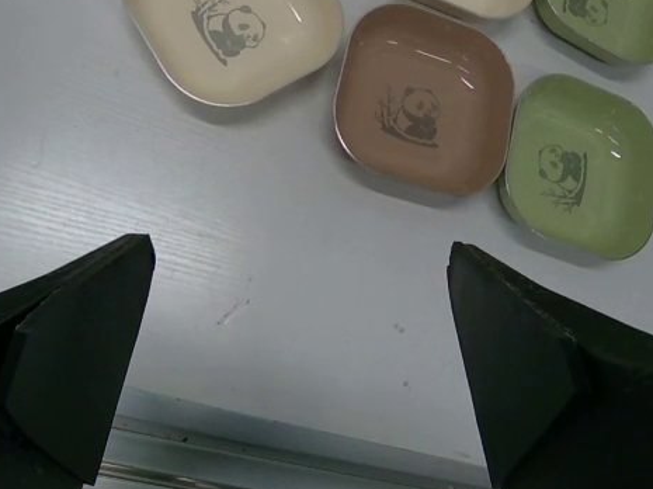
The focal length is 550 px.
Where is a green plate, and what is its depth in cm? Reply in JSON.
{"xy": [579, 183], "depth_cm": 47.9}
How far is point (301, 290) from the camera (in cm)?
40.0
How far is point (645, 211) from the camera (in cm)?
46.4
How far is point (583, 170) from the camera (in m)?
0.48
